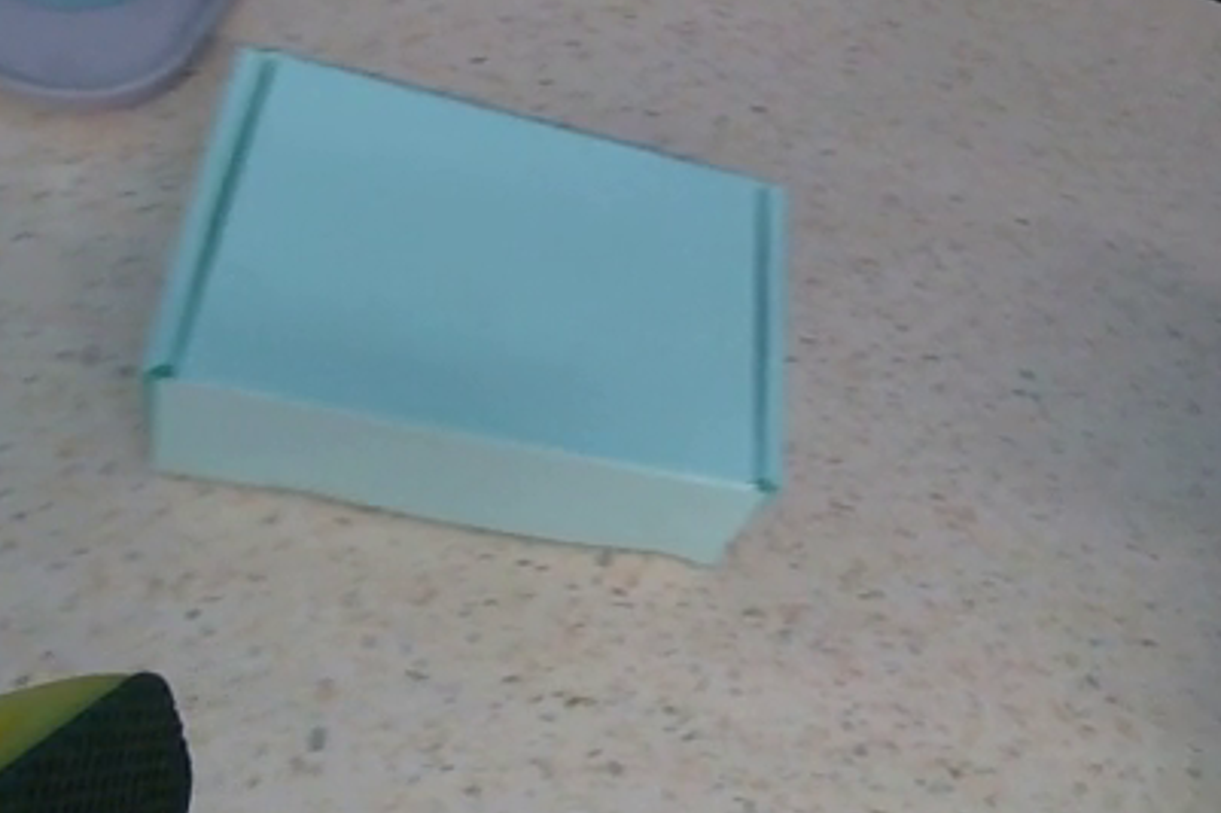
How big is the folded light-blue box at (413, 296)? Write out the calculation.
True span ≈ 15.5 cm
Edges: (175, 253), (783, 364)
Apparent span = √((783 − 175)² + (364 − 253)²) = 618 px
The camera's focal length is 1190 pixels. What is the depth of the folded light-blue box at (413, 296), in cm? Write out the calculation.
Distance from the camera = focal length × true span / apparent span = 1190 × 15.5 / 618 = 29.8 cm
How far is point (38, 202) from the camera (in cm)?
31.5
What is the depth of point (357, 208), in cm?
30.0
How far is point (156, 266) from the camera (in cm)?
31.9
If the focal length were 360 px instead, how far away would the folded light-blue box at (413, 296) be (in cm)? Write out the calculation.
Distance from the camera = focal length × true span / apparent span = 360 × 15.5 / 618 = 9.0 cm
